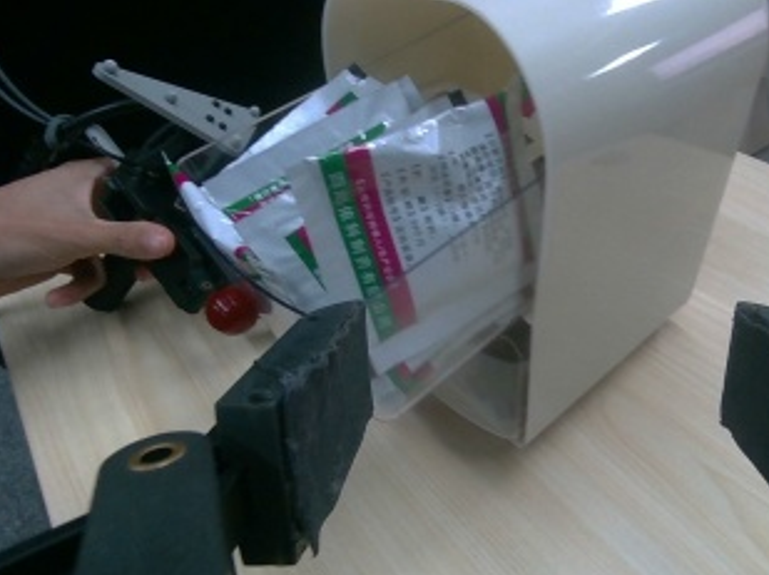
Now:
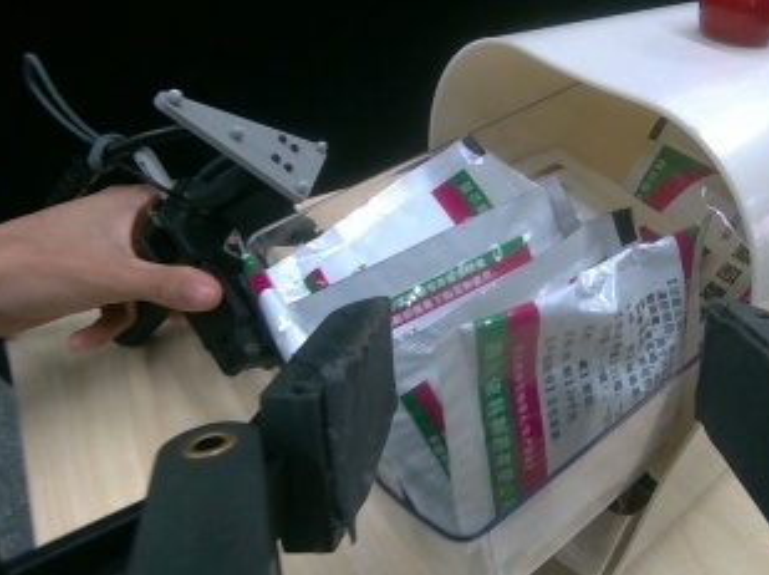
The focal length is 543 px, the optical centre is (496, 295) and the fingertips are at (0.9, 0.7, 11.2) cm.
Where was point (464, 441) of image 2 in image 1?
[331, 257]
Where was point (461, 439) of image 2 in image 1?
[328, 255]
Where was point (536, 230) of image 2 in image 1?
[394, 118]
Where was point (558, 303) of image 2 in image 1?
[385, 144]
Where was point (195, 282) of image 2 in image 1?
[150, 232]
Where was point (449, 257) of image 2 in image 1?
[324, 142]
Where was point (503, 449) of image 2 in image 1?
[366, 266]
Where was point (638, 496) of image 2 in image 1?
[522, 346]
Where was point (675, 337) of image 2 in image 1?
[500, 180]
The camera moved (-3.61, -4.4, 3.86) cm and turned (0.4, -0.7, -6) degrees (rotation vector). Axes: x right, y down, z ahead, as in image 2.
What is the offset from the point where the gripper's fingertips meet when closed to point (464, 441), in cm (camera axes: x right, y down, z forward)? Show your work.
In image 1: (331, 257)
Lens distortion: small
With the camera's turn undone = (331, 257) rotated by (-0.4, 0.7, 6) degrees = (343, 244)
Disparity in y = 244 − 441 = -197 px
Pixels from centre = 244 − 295 = -51 px
Depth = (focal length × move down − pixels from centre × move ahead) ÷ disparity = (543 × (-4.4) − (-51) × 3.86) ÷ (-197) = (-2389.2 − (-196.86)) ÷ (-197) = -2192.34 ÷ (-197) = 11.1 cm
Right of the camera = (x − centre x) × depth ÷ focal length = (464 − 496) × 11.1 ÷ 543 = -0.7 cm
Down from the camera = (y − centre y) × depth ÷ focal length = (441 − 295) × 11.1 ÷ 543 = 3.0 cm
Offset = (right, down, depth) − fingertips = (-0.7, 3.0, 11.1) − (0.9, 0.7, 11.2) = (-1.6, 2.3, -0.1) cm
Between the fingers? no
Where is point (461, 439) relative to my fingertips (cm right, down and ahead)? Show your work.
In image 1: (328, 255)
Lens distortion: small
With the camera's turn undone = (328, 255) rotated by (-0.4, 0.7, 6) degrees = (340, 242)
Disparity in y = 242 − 439 = -197 px
Pixels from centre = 242 − 295 = -53 px
Depth = (focal length × move down − pixels from centre × move ahead) ÷ disparity = (543 × (-4.4) − (-53) × 3.86) ÷ (-197) = (-2389.2 − (-204.58)) ÷ (-197) = -2184.62 ÷ (-197) = 11.1 cm
Right of the camera = (x − centre x) × depth ÷ focal length = (461 − 496) × 11.1 ÷ 543 = -0.7 cm
Down from the camera = (y − centre y) × depth ÷ focal length = (439 − 295) × 11.1 ÷ 543 = 2.9 cm
Offset = (right, down, depth) − fingertips = (-0.7, 2.9, 11.1) − (0.9, 0.7, 11.2) = (-1.6, 2.2, -0.1) cm
Between the fingers? no
